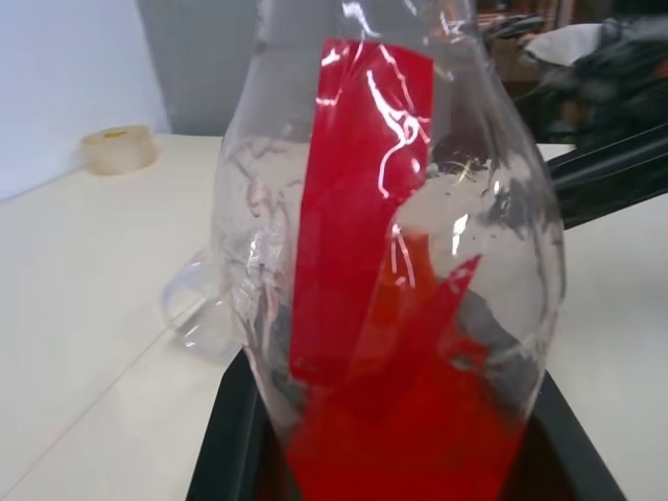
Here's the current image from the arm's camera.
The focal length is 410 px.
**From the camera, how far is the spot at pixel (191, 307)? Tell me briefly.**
The depth of the spot at pixel (191, 307) is 33.3 cm.

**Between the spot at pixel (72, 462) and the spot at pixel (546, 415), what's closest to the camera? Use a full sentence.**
Of the spot at pixel (72, 462) and the spot at pixel (546, 415), the camera is closer to the spot at pixel (546, 415).

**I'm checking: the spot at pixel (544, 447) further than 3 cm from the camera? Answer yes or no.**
Yes.

